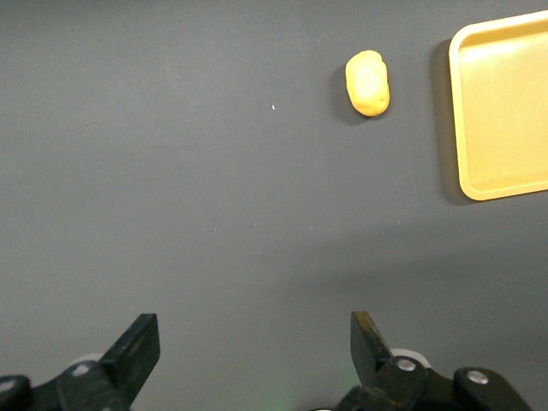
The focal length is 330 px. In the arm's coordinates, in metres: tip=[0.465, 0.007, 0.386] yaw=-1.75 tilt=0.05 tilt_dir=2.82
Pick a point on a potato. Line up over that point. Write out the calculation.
Potato: pixel (368, 84)
Where the gripper would land: (272, 214)
Gap right in the picture: about 0.143 m
Gap up in the picture: about 0.197 m
Picture right, in the arm's axes = (cos(yaw), sin(yaw)) = (cos(-1.75), sin(-1.75)) = (-0.178, -0.984)
Picture up, in the arm's axes = (-sin(yaw), cos(yaw)) = (0.984, -0.178)
Move = gap right * picture right + gap up * picture up = 0.143 * (-0.178, -0.984) + 0.197 * (0.984, -0.178) = (0.168, -0.176) m
Goal = tip + move = (0.465, 0.007) + (0.168, -0.176) = (0.633, -0.169) m
Length of the move = sqrt(0.168^2 + (-0.176)^2) = 0.243 m
Lined up before moving (within 0.02 m)? 0.243 >= 0.02, so no
